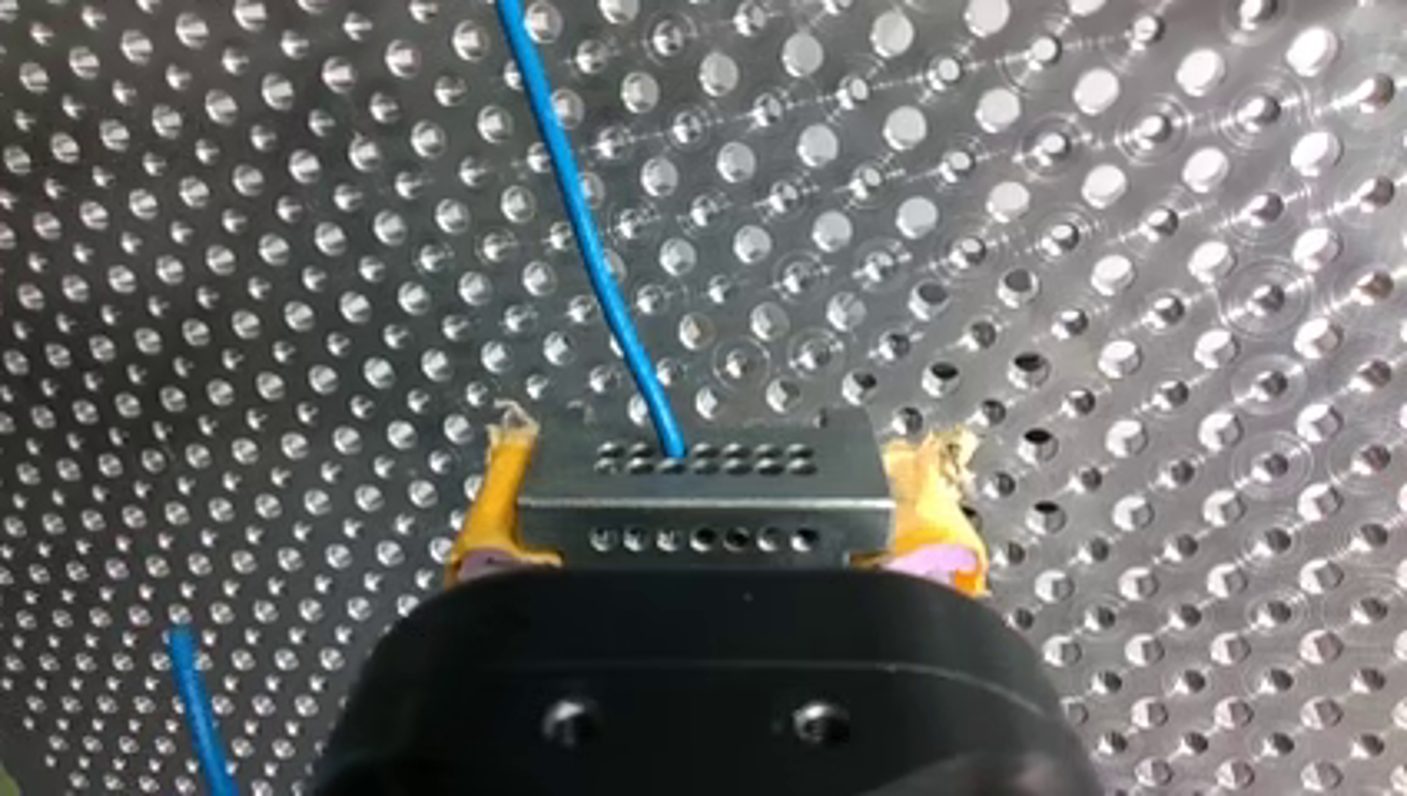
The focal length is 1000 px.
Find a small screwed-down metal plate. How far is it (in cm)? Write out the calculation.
Pixel: (774, 499)
Edges: (518, 502), (886, 485)
Span in pixels = sqrt((886 - 518)^2 + (502 - 485)^2) = 368 px
Physical span ≈ 4.0 cm
Depth = focal length * physical span / span in pixels = 1000 * 4.0 / 368 = 10.9 cm
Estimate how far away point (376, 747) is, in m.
0.07
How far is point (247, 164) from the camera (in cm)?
28.1
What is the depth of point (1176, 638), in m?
0.25
